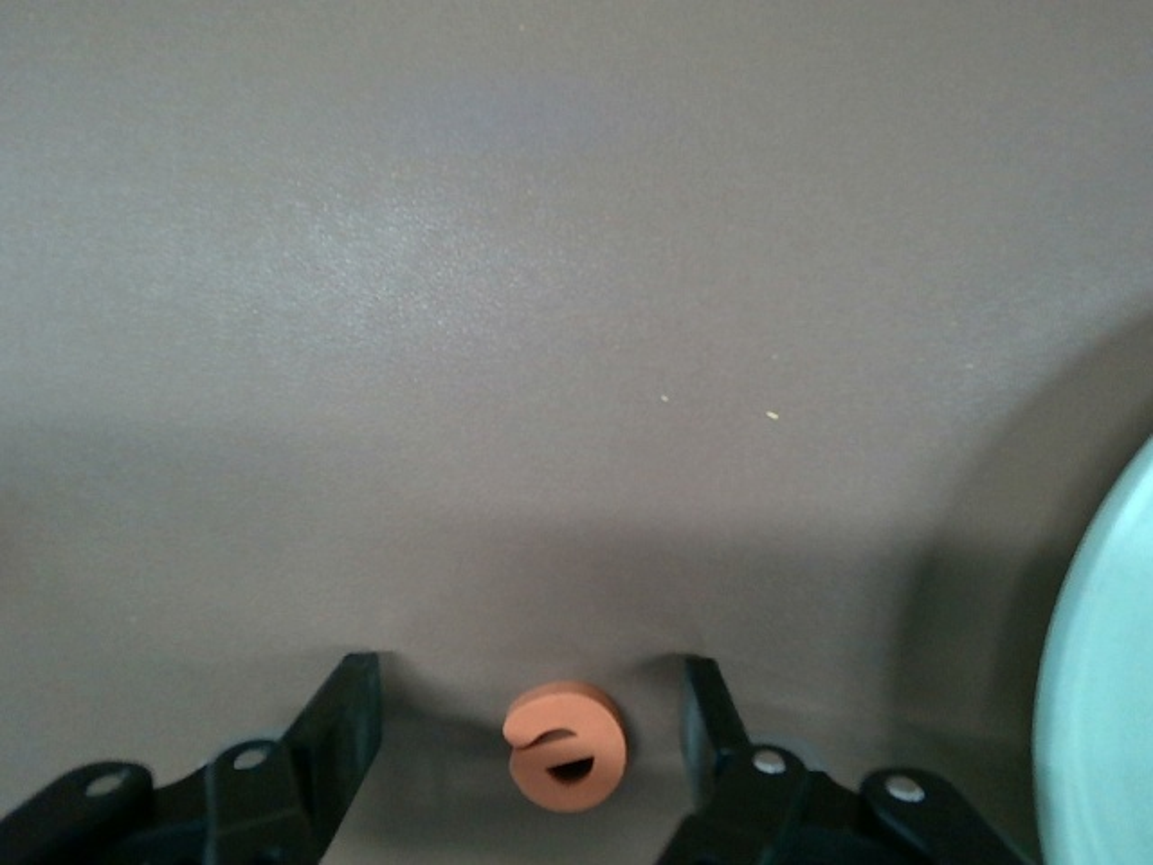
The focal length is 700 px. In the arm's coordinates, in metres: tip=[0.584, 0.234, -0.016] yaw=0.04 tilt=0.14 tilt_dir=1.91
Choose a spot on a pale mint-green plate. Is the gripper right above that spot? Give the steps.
Pale mint-green plate: pixel (1094, 692)
Where the gripper would land: (535, 689)
Gap right in the picture ≈ 0.112 m
Gap up in the picture ≈ 0.008 m
Picture right, in the arm's axes = (cos(yaw), sin(yaw)) = (cos(0.04), sin(0.04)) = (0.999, 0.040)
Picture up, in the arm's axes = (-sin(yaw), cos(yaw)) = (-0.040, 0.999)
Move = gap right × picture right + gap up × picture up = 0.112 × (0.999, 0.040) + 0.008 × (-0.040, 0.999) = (0.112, 0.012) m
Goal = tip + move = (0.584, 0.234) + (0.112, 0.012) = (0.696, 0.246) m
Length of the move = √(0.112² + 0.012²) = 0.113 m
Lined up (within 0.02 m)? 0.113 ≥ 0.02, so no
